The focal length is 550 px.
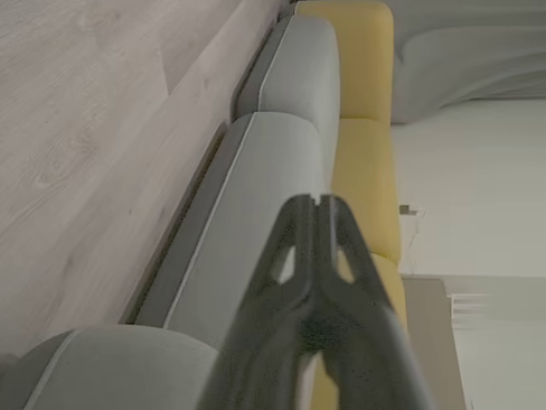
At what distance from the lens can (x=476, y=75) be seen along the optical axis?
3.728m

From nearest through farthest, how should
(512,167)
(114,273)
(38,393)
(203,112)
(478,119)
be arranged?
(38,393)
(114,273)
(203,112)
(512,167)
(478,119)

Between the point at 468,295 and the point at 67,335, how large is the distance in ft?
6.905

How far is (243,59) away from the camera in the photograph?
2205 mm

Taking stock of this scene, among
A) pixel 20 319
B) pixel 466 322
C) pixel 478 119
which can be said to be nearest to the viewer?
pixel 20 319

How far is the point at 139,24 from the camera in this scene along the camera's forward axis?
121.8 cm

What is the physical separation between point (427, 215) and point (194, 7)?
1770 millimetres

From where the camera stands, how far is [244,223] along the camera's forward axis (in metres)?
1.383

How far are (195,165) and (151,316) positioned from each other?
1.987ft

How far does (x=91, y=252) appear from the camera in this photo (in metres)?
1.061

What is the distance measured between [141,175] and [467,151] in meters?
2.618

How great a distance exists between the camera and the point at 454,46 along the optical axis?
143.33 inches

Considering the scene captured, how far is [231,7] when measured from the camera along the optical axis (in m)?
1.995

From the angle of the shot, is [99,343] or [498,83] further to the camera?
[498,83]

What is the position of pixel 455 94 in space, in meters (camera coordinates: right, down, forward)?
(1.311, -0.792, 3.778)

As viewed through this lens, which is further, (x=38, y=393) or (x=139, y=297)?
(x=139, y=297)

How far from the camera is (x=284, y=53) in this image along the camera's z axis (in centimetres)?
234.4

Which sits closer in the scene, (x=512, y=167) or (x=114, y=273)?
(x=114, y=273)

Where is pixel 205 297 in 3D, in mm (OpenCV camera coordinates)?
(-136, 186, 1168)

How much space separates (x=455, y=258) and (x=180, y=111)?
163.0 cm

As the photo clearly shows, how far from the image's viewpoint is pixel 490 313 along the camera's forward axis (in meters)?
2.558

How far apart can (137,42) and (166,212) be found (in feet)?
1.408

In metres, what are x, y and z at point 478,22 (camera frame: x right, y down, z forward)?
(1.426, -1.267, 3.590)
